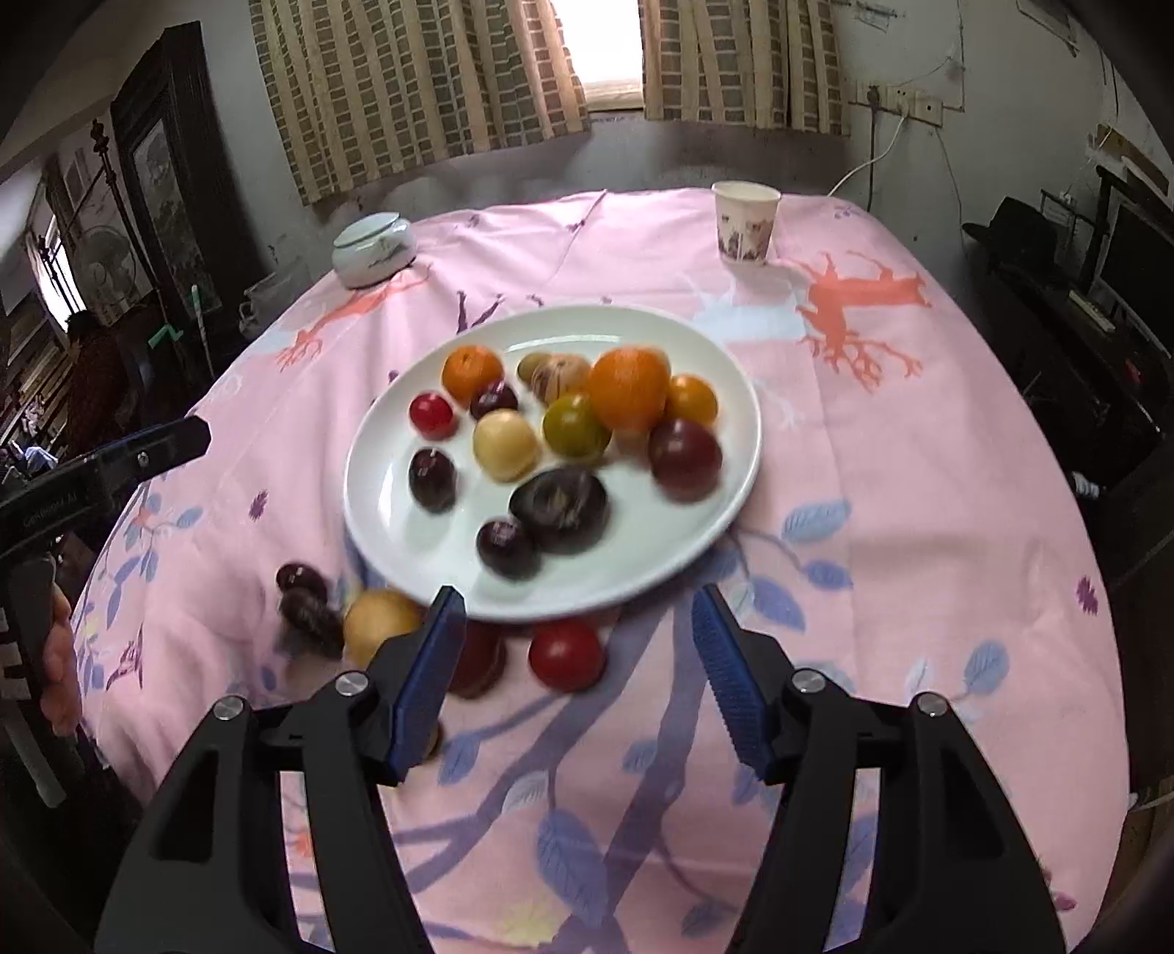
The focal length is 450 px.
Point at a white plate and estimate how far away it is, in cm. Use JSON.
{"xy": [397, 507], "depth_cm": 26.1}
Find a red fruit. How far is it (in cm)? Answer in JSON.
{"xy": [566, 654], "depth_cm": 17.4}
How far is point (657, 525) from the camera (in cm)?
23.0
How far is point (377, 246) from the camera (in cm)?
53.0
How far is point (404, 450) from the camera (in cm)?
29.5
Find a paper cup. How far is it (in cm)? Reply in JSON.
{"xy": [745, 221], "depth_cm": 37.1}
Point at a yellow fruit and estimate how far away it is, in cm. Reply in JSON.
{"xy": [382, 624], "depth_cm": 19.0}
